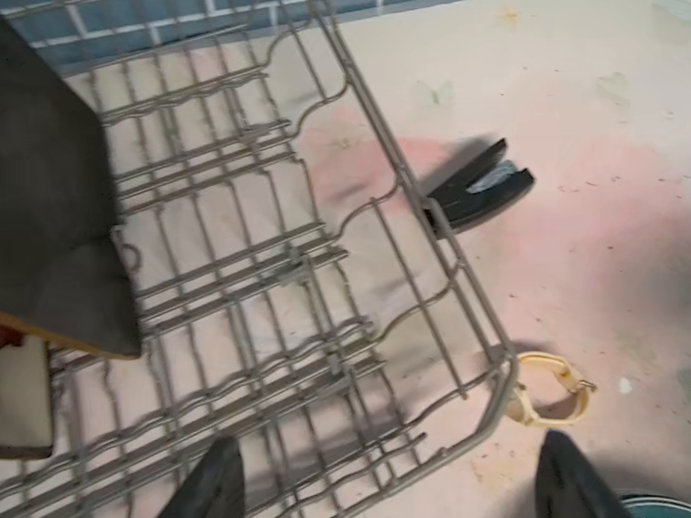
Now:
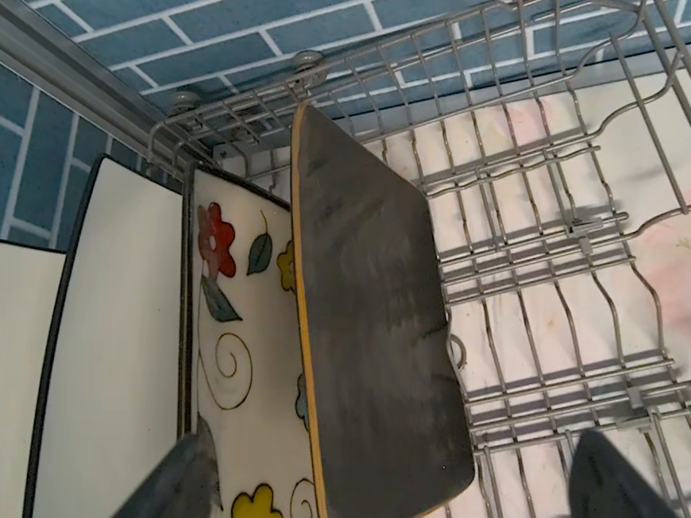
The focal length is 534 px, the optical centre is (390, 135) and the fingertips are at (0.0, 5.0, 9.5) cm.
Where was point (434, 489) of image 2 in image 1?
[78, 327]
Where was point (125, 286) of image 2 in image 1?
out of view
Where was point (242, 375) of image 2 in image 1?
out of view
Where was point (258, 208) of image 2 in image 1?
out of view
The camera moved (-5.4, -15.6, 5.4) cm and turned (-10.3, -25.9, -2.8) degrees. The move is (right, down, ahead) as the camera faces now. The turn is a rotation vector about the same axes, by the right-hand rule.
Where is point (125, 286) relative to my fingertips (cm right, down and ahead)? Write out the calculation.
Match in image 1: out of view, so can't triangulate
Estimated depth ≈ 31.3 cm
Right of the camera ≈ -15.5 cm
Down from the camera ≈ 8.2 cm
From the fingertips = (right, down, depth) − fingertips = (-15.5, 8.2, 31.3) − (0.0, 5.0, 9.5) = (-15.5, 3.2, 21.8) cm
Would the fingertips close on that exact spot? no
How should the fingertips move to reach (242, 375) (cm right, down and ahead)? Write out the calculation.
Match in image 1: out of view, so can't triangulate
Estimated depth ≈ 28.8 cm
Right of the camera ≈ -7.9 cm
Down from the camera ≈ 12.0 cm
From the fingertips = (right, down, depth) − fingertips = (-7.9, 12.0, 28.8) − (0.0, 5.0, 9.5) = (-7.9, 7.0, 19.3) cm
Would the fingertips close on that exact spot? no
